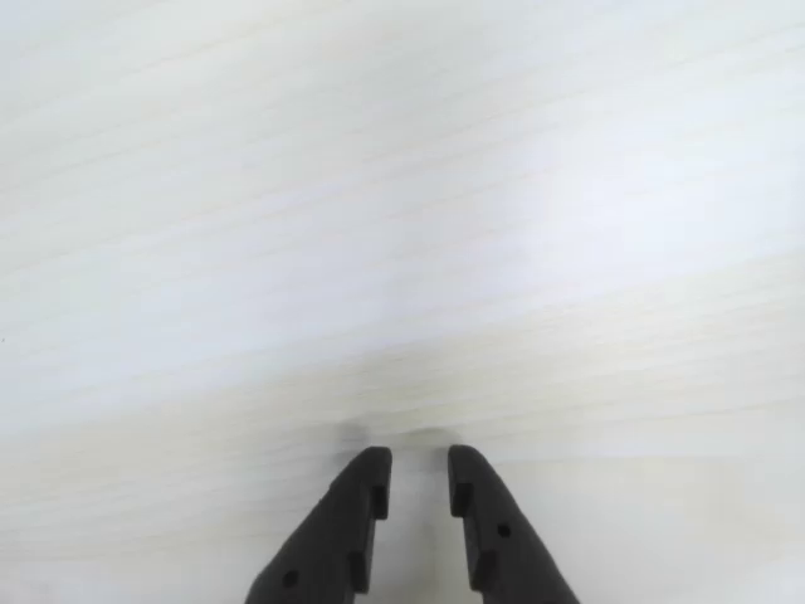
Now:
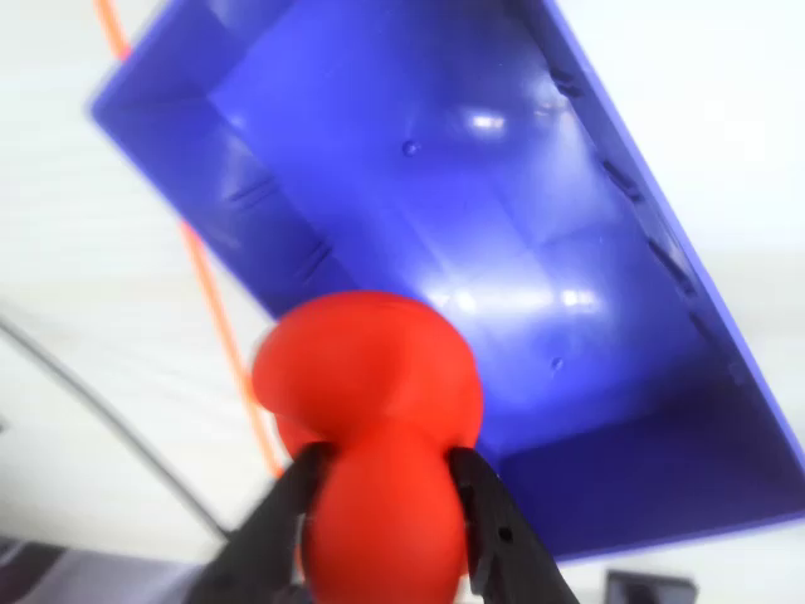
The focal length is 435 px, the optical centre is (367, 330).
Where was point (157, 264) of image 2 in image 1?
out of view
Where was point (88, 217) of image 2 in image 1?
out of view
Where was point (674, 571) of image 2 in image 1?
out of view
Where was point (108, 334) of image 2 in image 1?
out of view
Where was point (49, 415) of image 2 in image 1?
out of view
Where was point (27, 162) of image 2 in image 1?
out of view
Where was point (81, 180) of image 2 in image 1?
out of view
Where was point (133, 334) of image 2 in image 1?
out of view
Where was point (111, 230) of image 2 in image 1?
out of view
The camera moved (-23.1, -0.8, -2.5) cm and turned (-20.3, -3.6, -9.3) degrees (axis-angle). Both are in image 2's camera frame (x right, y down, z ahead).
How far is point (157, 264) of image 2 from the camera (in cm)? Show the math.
Same point in image 1: out of view, so can't triangulate
Estimated depth ≈ 23.5 cm
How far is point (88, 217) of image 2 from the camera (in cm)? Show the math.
Same point in image 1: out of view, so can't triangulate
Estimated depth ≈ 23.6 cm
